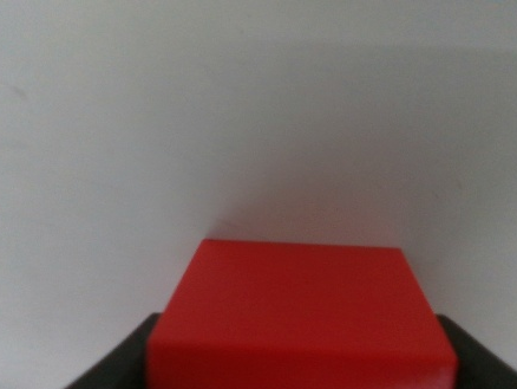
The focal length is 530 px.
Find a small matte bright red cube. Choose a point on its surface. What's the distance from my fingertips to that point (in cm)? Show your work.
Where the fingertips would meet: at (292, 359), depth ~ 11.9 cm
Small matte bright red cube: at (299, 341), depth ~ 8.9 cm
Ahead = object depth - fingertip depth = 8.9 - 11.9 = -3.0 cm
Right of the fingertips ~ -0.1 cm
Down from the fingertips ~ -1.1 cm
Distance = sqrt(ahead**2 + right**2 + down**2) = sqrt((-3.0)**2 + (-0.1)**2 + (-1.1)**2) = 3.2 cm
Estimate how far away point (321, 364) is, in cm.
8.7
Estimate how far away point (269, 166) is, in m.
0.121
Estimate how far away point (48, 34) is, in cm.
11.7
